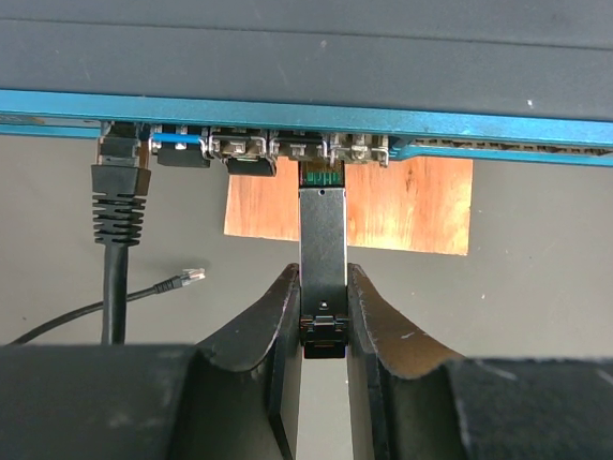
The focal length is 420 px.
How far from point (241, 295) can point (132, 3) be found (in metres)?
0.31

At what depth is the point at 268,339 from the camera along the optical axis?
8.3 centimetres

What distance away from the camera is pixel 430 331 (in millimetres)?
384

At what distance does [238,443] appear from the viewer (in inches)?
2.18

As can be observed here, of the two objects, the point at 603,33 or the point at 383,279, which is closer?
the point at 603,33

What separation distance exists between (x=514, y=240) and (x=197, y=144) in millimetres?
365

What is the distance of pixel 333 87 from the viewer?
0.09 metres

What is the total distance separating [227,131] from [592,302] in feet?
1.37

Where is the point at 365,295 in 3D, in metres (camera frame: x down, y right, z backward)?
(0.017, 0.016, -0.112)

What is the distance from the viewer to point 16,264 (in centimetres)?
38.9

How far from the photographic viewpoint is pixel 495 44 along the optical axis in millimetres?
89

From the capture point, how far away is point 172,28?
3.59 inches

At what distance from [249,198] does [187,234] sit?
6.6 centimetres

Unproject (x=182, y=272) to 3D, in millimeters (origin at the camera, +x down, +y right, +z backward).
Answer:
(39, -112, -386)

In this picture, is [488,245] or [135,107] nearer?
[135,107]

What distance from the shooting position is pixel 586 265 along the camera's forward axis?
1.272ft

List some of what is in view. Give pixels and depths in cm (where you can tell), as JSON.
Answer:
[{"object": "ribbed boot", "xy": [118, 193], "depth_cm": 11.5}, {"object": "long dark rectangular metal plug", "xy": [324, 231], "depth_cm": 12.2}, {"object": "clear connector", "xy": [191, 276]}]
